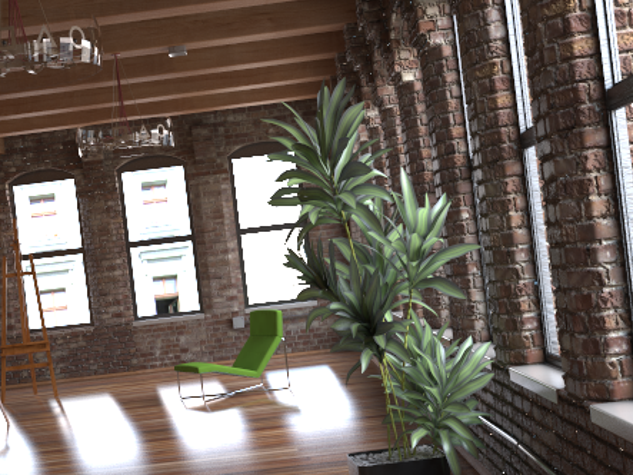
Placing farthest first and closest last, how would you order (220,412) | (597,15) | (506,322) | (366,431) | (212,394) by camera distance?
(212,394) > (220,412) > (366,431) > (506,322) > (597,15)

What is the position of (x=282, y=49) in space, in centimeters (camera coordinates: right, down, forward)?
(-33, -174, 1181)

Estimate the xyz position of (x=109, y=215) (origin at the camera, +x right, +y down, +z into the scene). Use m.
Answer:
(-2.73, -0.29, 16.54)

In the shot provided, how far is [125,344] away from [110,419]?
5.09 m

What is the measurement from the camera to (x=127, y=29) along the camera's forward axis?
33.8ft

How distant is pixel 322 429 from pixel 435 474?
11.7 ft

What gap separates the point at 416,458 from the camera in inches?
235

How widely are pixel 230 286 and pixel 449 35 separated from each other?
9635 mm

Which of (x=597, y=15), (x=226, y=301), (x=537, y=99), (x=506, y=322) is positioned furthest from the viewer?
(x=226, y=301)

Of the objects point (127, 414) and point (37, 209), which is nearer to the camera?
point (127, 414)

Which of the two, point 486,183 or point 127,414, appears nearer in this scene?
point 486,183

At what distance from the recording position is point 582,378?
450 cm

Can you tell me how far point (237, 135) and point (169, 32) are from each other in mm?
6286

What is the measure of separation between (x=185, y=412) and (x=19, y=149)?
6.37 metres

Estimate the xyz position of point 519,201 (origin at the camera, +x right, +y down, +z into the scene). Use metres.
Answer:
(0.91, -0.16, 5.83)

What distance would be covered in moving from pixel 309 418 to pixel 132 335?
22.5 feet

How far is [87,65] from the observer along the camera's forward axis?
248 inches

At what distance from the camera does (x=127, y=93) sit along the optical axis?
13.2 meters

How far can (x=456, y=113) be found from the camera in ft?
24.0

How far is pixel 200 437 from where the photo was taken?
9682 mm

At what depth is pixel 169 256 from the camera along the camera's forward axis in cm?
1673

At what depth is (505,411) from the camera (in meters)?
6.11

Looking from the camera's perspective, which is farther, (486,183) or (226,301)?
(226,301)
